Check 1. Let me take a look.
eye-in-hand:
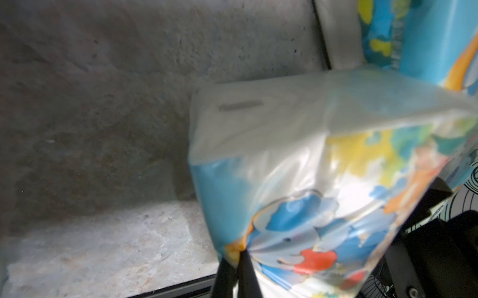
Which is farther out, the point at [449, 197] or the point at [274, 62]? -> The point at [449, 197]
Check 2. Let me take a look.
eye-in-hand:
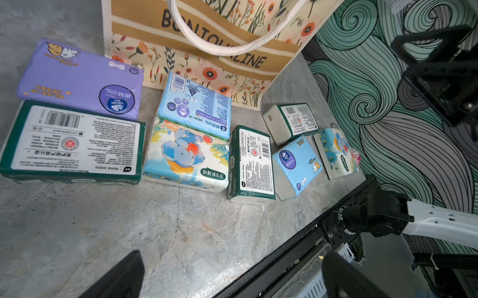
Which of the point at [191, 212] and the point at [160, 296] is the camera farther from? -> The point at [191, 212]
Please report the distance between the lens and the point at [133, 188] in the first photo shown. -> 3.5 in
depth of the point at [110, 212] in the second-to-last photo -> 3.5 in
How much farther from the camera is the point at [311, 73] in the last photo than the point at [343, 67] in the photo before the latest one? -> 25.1 in
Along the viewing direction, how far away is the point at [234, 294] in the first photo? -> 2.9 in
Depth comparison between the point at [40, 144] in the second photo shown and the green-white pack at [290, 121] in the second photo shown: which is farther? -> The green-white pack at [290, 121] in the second photo shown
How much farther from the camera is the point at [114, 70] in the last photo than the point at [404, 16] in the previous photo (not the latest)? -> 8.2 in
